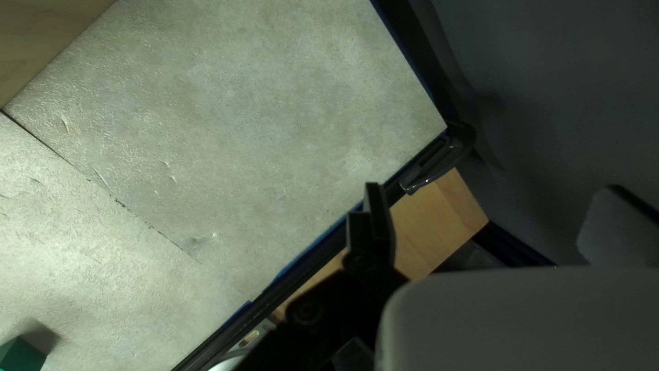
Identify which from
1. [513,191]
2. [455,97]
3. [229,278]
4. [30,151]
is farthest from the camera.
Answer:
[513,191]

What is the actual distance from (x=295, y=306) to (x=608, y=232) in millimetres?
120

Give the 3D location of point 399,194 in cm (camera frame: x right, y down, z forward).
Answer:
(8.0, 0.9, 41.3)

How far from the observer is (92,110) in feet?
1.034

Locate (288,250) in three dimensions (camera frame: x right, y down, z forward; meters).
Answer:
(-0.046, 0.074, 0.420)

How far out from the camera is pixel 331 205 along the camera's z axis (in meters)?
0.415

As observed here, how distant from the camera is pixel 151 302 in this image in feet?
1.293

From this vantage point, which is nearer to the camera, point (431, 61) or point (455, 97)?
point (431, 61)

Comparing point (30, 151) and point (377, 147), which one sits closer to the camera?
point (30, 151)

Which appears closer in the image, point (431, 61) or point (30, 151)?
point (30, 151)

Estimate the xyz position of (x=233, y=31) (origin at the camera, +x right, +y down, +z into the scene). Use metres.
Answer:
(-0.084, -0.138, 0.325)

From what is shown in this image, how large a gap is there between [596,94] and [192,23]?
0.352m

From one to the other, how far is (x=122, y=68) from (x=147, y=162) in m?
0.084

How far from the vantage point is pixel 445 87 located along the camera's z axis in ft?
1.328

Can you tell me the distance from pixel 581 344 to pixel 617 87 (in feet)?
1.028

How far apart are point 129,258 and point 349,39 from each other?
310 millimetres

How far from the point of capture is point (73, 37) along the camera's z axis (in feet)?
0.962

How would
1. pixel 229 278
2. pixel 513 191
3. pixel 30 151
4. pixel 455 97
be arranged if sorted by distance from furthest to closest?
pixel 513 191, pixel 455 97, pixel 229 278, pixel 30 151

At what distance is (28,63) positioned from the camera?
264mm

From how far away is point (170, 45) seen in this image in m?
0.315

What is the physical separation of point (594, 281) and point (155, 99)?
340mm

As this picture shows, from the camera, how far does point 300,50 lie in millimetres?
347

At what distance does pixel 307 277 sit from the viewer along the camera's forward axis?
1.378 feet
